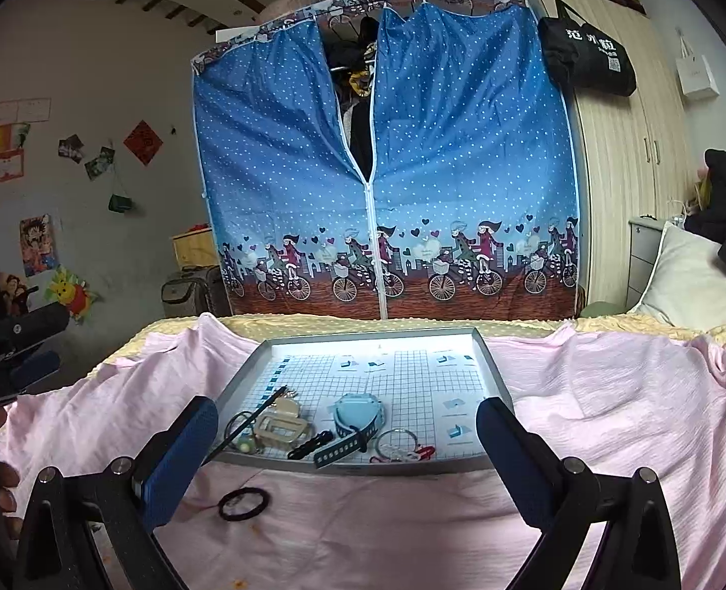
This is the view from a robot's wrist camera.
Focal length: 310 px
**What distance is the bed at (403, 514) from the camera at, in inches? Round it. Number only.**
8

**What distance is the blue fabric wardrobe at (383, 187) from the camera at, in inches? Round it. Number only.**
40

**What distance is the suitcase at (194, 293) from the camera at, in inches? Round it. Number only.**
51

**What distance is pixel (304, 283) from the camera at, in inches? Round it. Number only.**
48

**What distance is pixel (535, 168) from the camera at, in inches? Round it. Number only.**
34

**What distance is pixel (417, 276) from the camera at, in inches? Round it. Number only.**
42

